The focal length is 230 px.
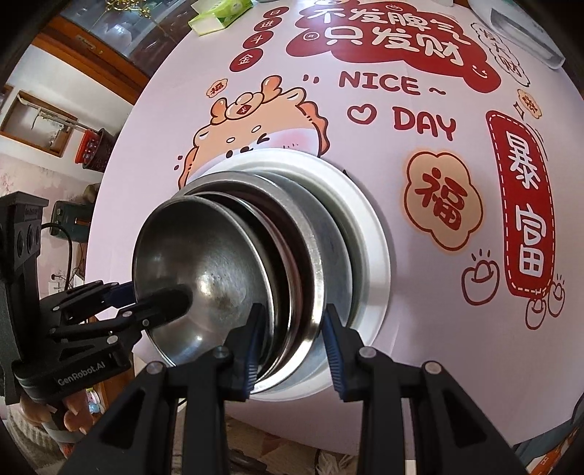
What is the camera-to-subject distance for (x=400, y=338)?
0.513 feet

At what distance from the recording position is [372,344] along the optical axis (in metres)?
0.162

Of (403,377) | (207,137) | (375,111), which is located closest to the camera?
(403,377)

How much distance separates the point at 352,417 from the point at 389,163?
9.11 inches

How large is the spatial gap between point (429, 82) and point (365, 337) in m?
0.277

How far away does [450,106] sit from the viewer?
0.156 metres

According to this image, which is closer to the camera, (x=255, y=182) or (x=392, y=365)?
(x=392, y=365)

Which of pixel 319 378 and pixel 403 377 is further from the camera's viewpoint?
pixel 319 378

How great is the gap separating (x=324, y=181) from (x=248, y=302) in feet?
0.352

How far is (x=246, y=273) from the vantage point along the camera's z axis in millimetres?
131

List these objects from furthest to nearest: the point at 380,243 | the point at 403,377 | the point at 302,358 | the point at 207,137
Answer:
1. the point at 207,137
2. the point at 380,243
3. the point at 302,358
4. the point at 403,377

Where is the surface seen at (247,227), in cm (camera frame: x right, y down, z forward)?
(-2.2, -1.2, 10.7)

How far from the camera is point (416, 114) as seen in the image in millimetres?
168

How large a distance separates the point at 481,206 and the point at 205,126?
0.322m

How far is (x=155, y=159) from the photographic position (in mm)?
263

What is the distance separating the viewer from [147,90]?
1.072 ft

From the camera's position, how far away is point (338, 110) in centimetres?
19.1

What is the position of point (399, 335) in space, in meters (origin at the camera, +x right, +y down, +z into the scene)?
(0.086, 0.068, 0.157)

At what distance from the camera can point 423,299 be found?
6.08 inches

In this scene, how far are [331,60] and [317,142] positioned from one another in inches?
5.41

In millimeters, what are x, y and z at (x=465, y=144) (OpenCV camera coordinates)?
(169, -105, 151)

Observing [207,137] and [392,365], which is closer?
[392,365]

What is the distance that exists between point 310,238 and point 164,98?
0.407 m
